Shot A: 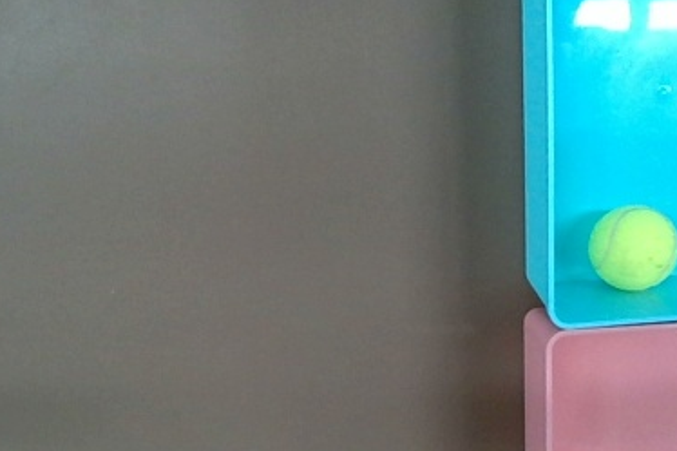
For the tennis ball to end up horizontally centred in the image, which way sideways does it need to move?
left
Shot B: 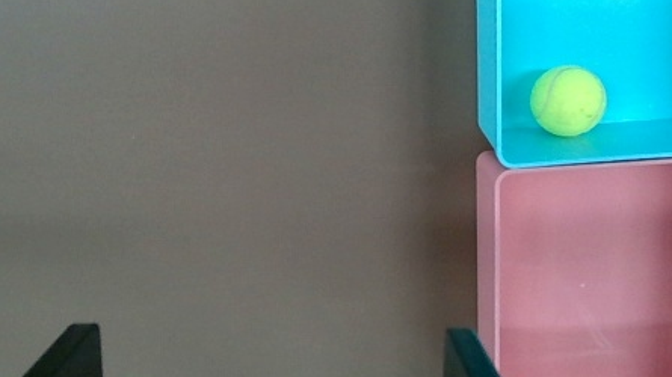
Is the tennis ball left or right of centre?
right
